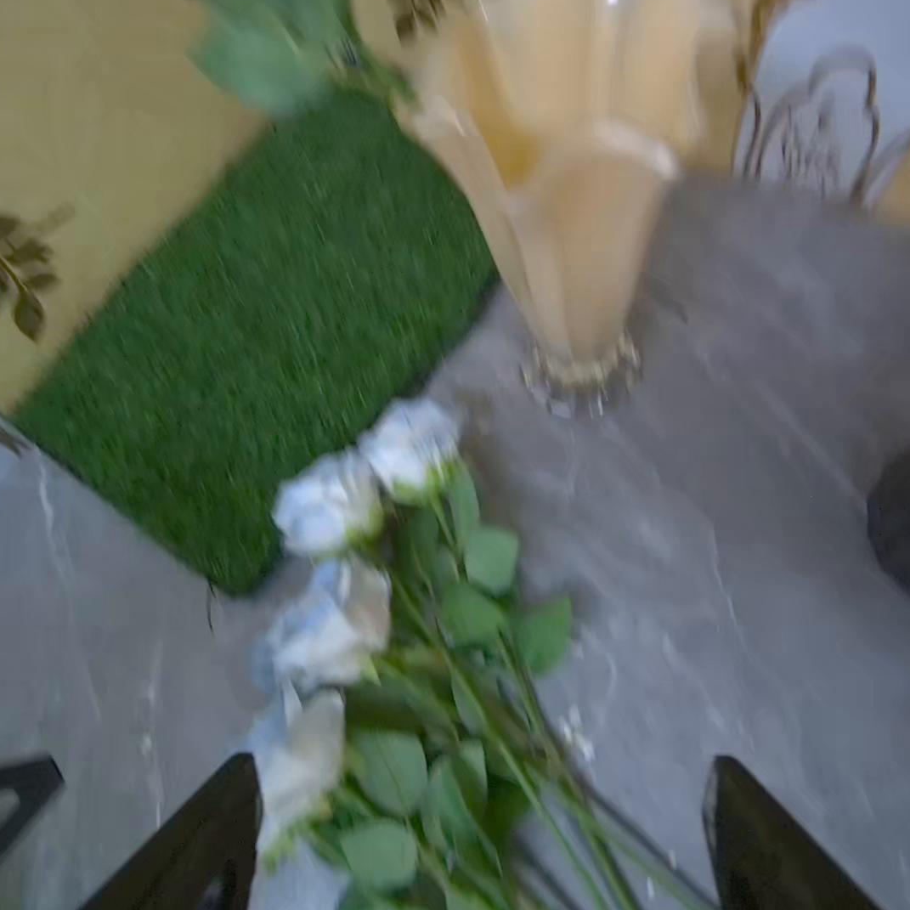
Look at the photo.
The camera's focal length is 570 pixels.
If a bug swapped left and right in a detector, which object would it wrongly call the right one, the cream-amber vase or the flower at (328, 503)?
The flower.
If someone named the wrong side of the flower at (328, 503) for the cream-amber vase from the camera's view, which side would a correction say: left or right?
Right.
